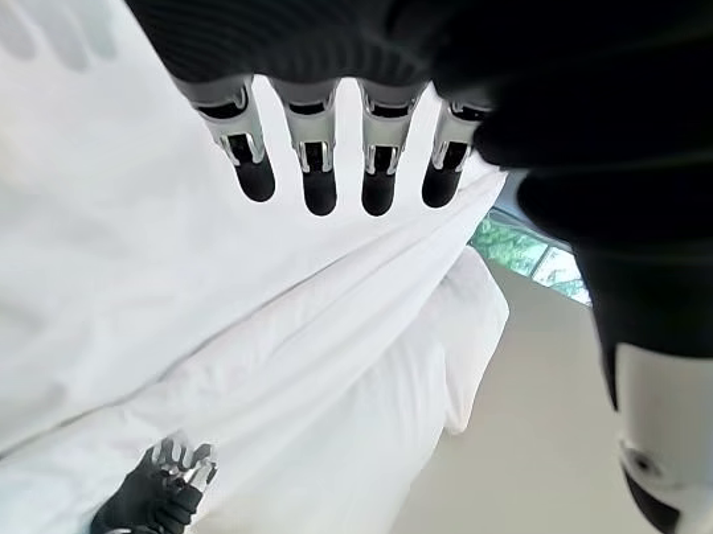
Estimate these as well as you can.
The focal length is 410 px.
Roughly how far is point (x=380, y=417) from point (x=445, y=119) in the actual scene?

roughly 0.638 m

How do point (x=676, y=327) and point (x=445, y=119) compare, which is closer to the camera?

point (x=676, y=327)

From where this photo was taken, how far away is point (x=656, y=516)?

roughly 0.085 m

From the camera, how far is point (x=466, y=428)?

roughly 0.848 m

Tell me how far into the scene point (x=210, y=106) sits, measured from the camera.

roughly 0.116 m

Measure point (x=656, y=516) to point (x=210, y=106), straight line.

roughly 0.144 m

